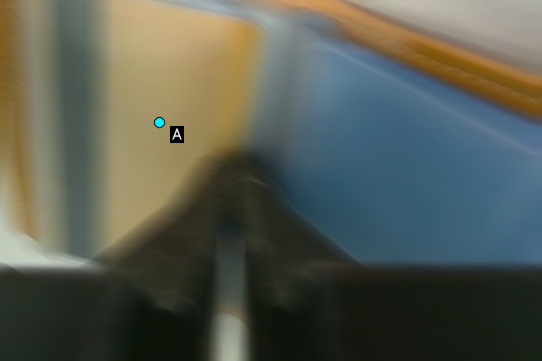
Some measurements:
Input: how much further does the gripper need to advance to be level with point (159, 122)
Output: 0.007 m
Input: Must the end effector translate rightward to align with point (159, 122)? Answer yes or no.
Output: no
